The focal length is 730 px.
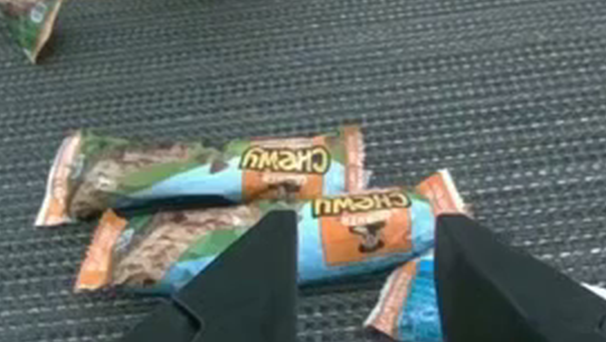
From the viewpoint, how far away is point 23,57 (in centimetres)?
41.6

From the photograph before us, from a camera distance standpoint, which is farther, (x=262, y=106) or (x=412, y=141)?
(x=262, y=106)

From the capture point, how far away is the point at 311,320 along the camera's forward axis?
0.249m

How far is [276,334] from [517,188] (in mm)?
221

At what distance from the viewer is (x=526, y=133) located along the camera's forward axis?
1.012 ft

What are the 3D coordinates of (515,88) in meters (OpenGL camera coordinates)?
(0.098, 0.038, -0.333)

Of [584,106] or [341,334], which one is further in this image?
[584,106]

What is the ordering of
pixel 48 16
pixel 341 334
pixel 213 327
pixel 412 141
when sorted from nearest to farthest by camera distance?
pixel 213 327 < pixel 341 334 < pixel 412 141 < pixel 48 16

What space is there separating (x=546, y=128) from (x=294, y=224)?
234 mm

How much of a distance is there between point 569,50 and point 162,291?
0.227 m

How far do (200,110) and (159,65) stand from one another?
5.3 cm

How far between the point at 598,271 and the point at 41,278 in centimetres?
20.1

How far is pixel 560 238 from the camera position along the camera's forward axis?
0.263 metres

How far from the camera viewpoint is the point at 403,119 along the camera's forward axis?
326 millimetres

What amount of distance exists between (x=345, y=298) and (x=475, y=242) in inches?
6.36

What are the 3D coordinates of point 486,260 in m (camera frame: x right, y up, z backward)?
(0.022, -0.011, -0.089)

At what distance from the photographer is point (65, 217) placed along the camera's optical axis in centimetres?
29.9

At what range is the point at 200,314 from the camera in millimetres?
74

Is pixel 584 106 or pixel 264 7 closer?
pixel 584 106

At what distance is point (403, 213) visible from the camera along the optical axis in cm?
24.9

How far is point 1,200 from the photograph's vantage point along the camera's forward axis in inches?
12.53

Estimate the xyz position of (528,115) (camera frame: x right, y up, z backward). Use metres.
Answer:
(0.099, 0.025, -0.318)

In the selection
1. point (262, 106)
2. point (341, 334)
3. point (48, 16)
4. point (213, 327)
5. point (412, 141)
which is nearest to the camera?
point (213, 327)
